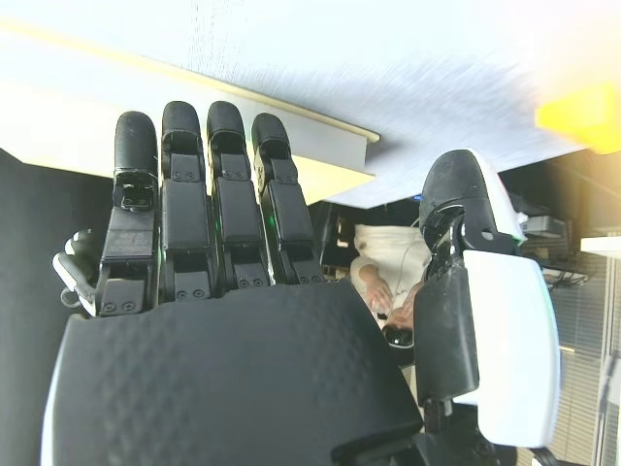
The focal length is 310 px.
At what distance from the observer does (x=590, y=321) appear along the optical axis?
1525 mm

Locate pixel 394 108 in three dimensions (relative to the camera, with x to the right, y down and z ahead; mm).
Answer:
(50, -86, 186)

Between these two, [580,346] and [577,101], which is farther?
[580,346]

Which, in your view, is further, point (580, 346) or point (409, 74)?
point (580, 346)

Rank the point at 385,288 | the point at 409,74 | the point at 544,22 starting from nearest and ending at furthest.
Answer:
1. the point at 544,22
2. the point at 409,74
3. the point at 385,288

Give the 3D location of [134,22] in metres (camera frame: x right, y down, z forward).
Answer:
(-0.079, -0.101, 0.131)

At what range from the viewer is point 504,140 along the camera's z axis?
0.21 metres

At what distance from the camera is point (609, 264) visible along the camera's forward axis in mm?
1465

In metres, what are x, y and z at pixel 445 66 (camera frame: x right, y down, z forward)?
(0.062, -0.086, 0.141)

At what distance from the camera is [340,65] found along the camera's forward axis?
151 millimetres

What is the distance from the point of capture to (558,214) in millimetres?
1005

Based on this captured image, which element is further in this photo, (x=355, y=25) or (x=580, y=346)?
(x=580, y=346)

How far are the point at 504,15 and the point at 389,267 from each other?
143.7 centimetres

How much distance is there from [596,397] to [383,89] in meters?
2.06

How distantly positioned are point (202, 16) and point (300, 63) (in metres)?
0.05

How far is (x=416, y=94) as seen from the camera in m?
0.17

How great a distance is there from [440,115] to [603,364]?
195.8cm

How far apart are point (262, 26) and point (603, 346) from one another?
2062 millimetres

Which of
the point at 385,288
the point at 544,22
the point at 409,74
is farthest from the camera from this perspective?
the point at 385,288

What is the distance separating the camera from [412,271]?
4.803ft

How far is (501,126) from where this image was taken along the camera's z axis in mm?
189

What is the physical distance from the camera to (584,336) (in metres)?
1.55

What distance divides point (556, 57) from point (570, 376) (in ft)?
6.95
